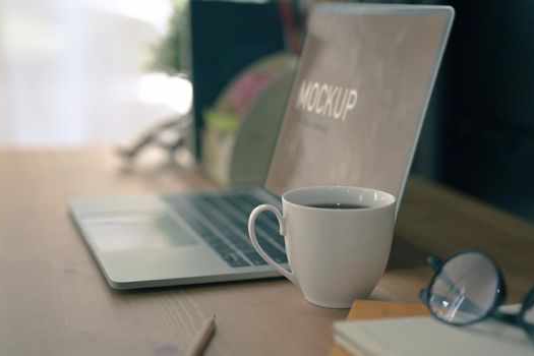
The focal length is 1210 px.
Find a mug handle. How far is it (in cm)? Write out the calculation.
Pixel: (258, 246)
Opposite edges: (257, 206), (296, 285)
Size in the image = √((296 − 257)² + (285 − 206)²) = 88 px
True size ≈ 6.6 cm
Depth = focal length × true size ÷ size in the image = 1210 × 6.6 ÷ 88 = 90.8 cm
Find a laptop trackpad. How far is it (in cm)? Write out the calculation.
Pixel: (135, 231)
Opposite edges: (83, 227), (197, 240)
Size in the image = √((197 − 83)² + (240 − 227)²) = 115 px
True size ≈ 10.5 cm
Depth = focal length × true size ÷ size in the image = 1210 × 10.5 ÷ 115 = 110.5 cm
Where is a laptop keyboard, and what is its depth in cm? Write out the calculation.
Pixel: (231, 226)
Opposite edges: (168, 195), (287, 260)
Size in the image = √((287 − 168)² + (260 − 195)²) = 136 px
True size ≈ 12.7 cm
Depth = focal length × true size ÷ size in the image = 1210 × 12.7 ÷ 136 = 113.0 cm
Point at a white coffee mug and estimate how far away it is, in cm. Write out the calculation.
Pixel: (333, 241)
Opposite edges: (249, 234), (391, 245)
Size in the image = √((391 − 249)² + (245 − 234)²) = 142 px
True size ≈ 10.5 cm
Depth = focal length × true size ÷ size in the image = 1210 × 10.5 ÷ 142 = 89.5 cm
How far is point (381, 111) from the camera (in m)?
1.043
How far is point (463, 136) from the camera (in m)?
1.456
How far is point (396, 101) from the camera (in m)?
1.028
